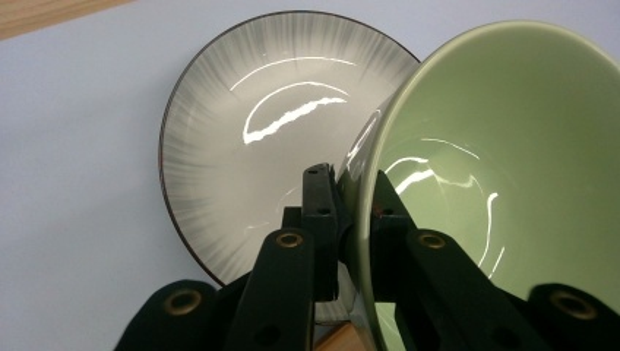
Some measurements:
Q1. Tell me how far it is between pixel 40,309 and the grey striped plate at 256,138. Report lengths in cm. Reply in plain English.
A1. I get 14.0 centimetres.

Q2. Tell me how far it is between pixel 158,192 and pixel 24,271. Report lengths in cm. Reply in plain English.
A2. I get 7.1 centimetres.

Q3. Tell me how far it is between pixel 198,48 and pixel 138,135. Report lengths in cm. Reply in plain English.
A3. I get 6.9 centimetres.

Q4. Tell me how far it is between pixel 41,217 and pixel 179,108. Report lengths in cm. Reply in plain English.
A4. I get 9.0 centimetres.

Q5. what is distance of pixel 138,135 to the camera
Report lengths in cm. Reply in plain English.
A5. About 18.5 centimetres.

